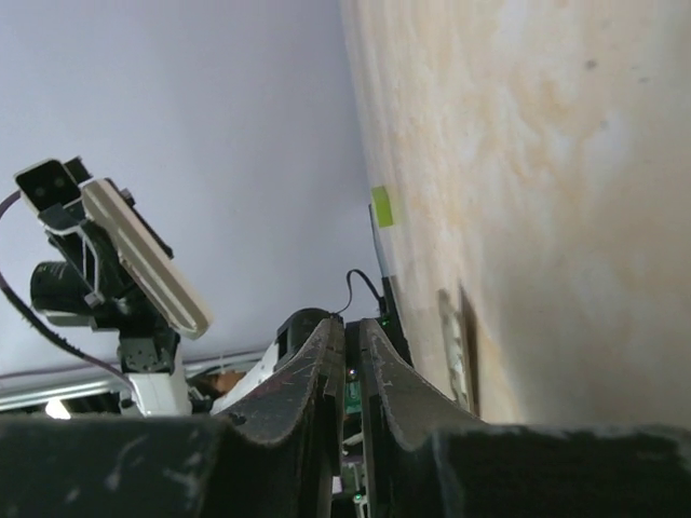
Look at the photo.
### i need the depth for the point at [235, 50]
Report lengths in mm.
697 mm

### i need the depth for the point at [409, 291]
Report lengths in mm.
397 mm

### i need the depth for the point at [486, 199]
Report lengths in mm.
119 mm

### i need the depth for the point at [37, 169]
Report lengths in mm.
430 mm

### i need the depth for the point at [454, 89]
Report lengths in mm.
132 mm

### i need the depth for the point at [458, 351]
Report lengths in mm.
185 mm

